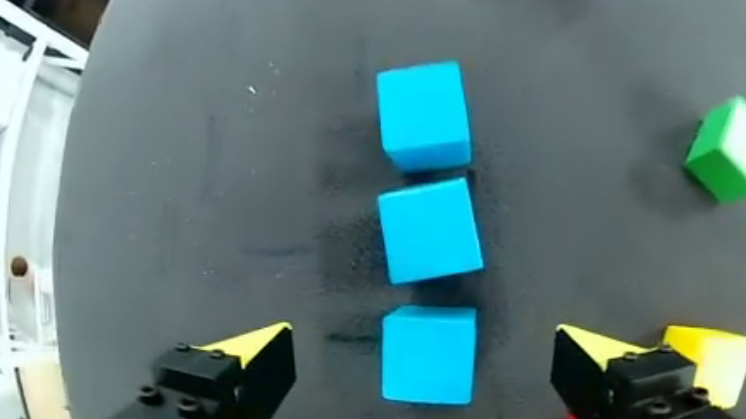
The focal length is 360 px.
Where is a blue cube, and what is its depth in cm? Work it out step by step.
Location: (422, 99)
Opposite edges: (381, 123), (465, 112)
Span in pixels = √((465 − 381)² + (123 − 112)²) = 85 px
Real span ≈ 2.9 cm
Depth = focal length × real span / span in pixels = 360 × 2.9 / 85 = 12.3 cm
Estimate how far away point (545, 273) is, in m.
0.137
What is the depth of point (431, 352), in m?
0.110
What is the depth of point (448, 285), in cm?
14.2
